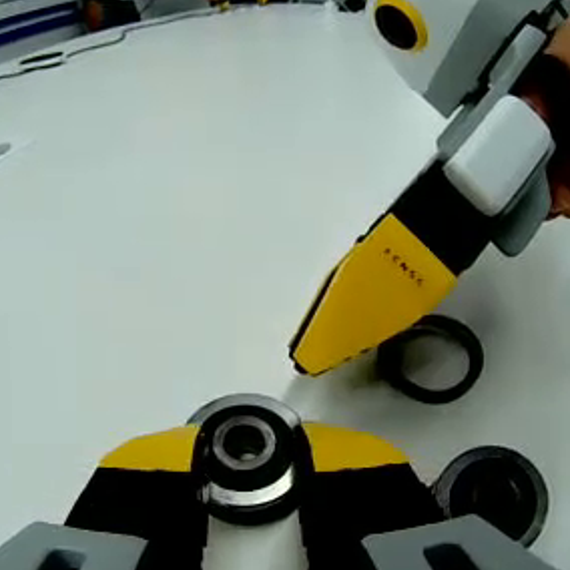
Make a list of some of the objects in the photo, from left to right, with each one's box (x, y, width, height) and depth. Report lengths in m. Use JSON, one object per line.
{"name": "black round bearing", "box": [193, 395, 114, 131], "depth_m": 0.121}
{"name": "black rubber ring", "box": [375, 315, 109, 90], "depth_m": 0.162}
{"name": "black round bearing", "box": [434, 446, 116, 100], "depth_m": 0.095}

